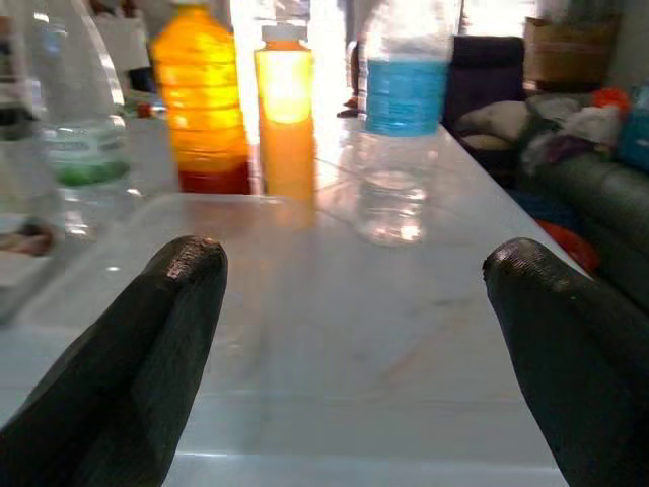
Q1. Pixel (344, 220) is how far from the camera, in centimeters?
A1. Around 36.8 centimeters.

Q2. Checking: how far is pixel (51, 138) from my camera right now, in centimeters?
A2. It's roughly 30.5 centimeters from the lens.

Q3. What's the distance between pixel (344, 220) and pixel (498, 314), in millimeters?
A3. About 274 millimeters apart.

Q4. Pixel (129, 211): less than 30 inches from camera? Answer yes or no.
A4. Yes.

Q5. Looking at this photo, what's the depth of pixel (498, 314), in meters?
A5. Roughly 0.097 meters from the viewpoint.

